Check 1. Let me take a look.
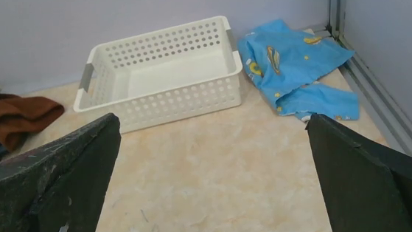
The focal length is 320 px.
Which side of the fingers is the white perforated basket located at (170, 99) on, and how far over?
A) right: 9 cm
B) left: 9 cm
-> B) left: 9 cm
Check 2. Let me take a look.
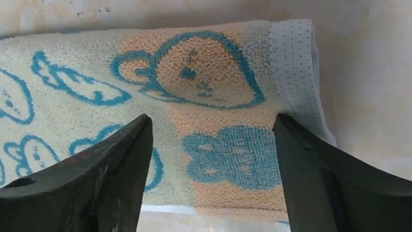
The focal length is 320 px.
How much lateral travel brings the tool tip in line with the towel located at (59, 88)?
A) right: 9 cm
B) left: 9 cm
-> B) left: 9 cm
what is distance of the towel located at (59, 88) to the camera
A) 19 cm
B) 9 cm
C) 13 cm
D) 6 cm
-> A) 19 cm
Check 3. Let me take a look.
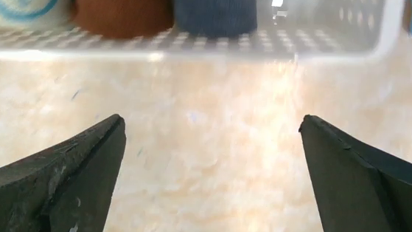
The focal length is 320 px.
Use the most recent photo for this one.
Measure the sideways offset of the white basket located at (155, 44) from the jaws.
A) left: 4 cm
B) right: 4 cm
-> A) left: 4 cm
